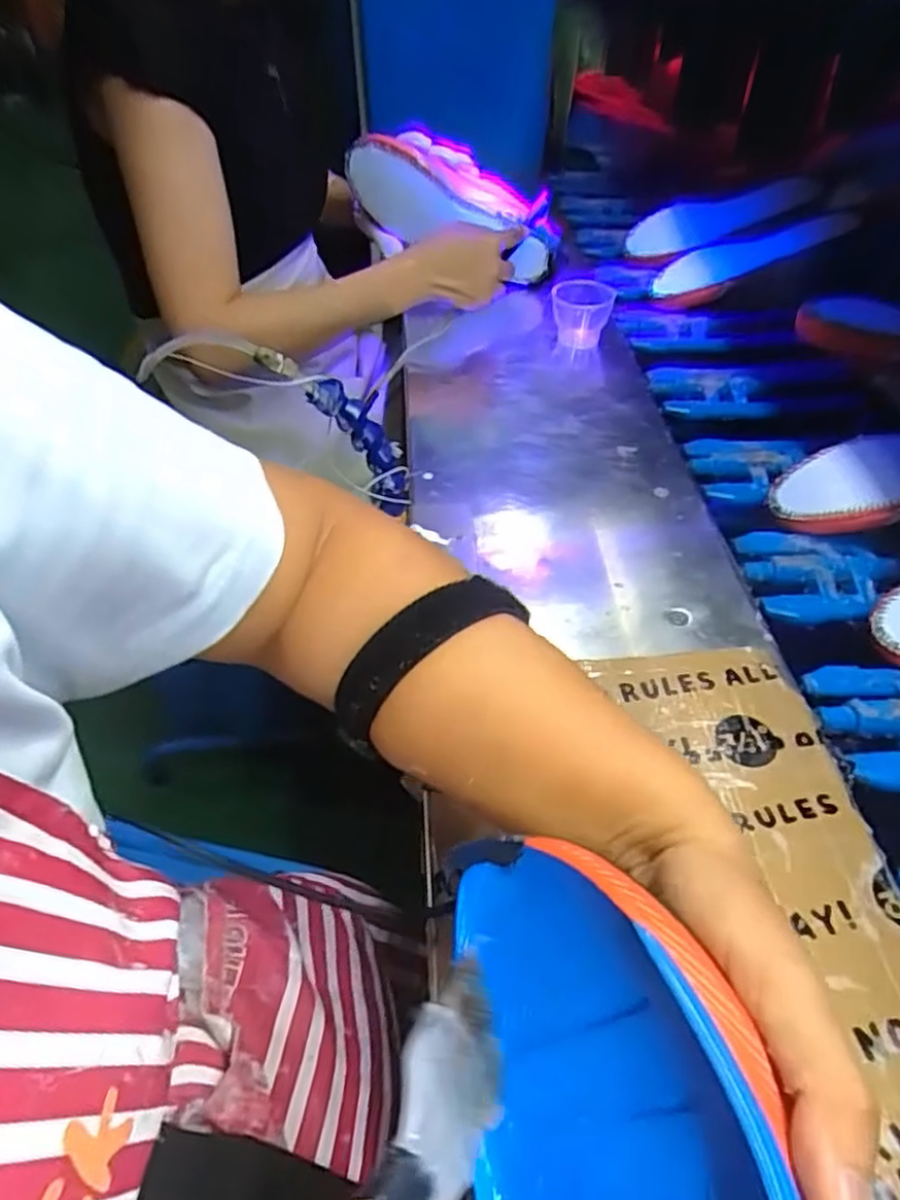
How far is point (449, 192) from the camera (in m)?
0.726
